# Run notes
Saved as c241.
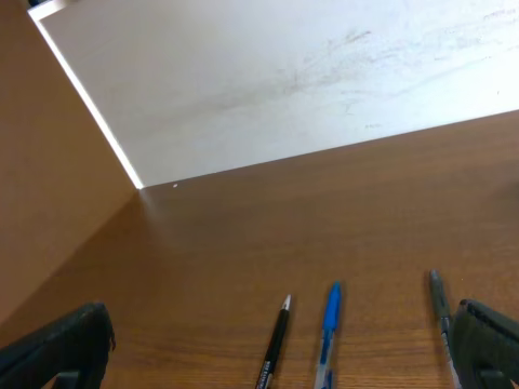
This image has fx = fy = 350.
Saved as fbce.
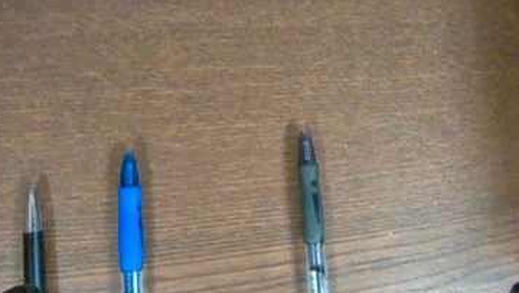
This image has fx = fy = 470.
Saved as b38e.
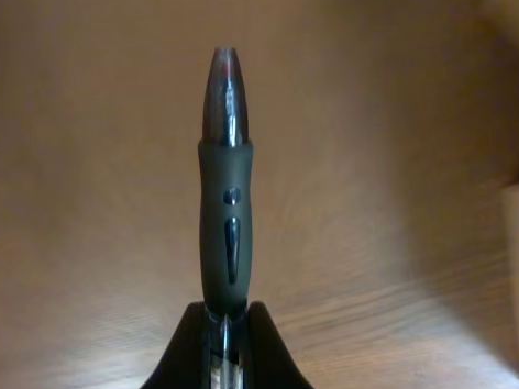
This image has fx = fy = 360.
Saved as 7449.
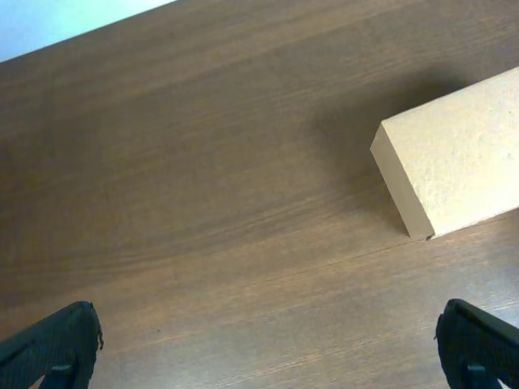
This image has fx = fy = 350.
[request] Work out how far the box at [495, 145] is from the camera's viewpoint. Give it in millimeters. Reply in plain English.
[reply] Looks like 353mm.
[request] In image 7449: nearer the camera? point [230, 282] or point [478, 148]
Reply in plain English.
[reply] It looks like point [478, 148] is nearer.
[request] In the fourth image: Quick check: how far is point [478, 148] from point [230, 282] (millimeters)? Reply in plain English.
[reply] Somewhere around 339mm.
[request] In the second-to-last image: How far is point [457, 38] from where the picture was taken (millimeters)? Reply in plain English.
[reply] It's roughly 186mm from the lens.
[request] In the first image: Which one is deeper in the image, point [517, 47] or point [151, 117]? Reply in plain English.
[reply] Point [151, 117] is farther.
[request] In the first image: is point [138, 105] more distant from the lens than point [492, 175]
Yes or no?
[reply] yes
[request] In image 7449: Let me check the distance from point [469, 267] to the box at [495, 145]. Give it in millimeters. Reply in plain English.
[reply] They're about 162mm apart.
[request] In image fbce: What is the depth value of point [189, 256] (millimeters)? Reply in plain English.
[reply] It's roughly 239mm from the lens.
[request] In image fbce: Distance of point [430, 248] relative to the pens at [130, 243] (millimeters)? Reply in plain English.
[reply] I'd say 156mm.
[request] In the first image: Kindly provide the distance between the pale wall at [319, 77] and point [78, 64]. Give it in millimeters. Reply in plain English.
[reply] Around 456mm, point to point.
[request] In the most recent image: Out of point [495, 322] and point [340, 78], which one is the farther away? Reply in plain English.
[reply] Farther: point [340, 78]
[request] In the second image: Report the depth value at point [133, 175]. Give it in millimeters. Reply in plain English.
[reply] It's roughly 232mm from the lens.
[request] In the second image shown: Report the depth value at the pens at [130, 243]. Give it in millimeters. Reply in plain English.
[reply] Close to 229mm.
